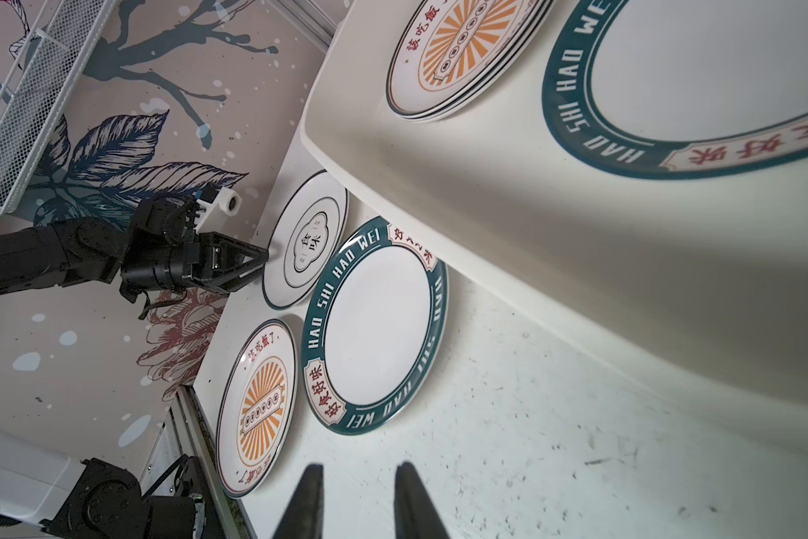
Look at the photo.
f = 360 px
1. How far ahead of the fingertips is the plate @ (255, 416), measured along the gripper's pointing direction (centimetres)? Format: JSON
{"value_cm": 24.5}
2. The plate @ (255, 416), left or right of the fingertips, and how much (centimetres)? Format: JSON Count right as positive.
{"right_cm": -11.6}
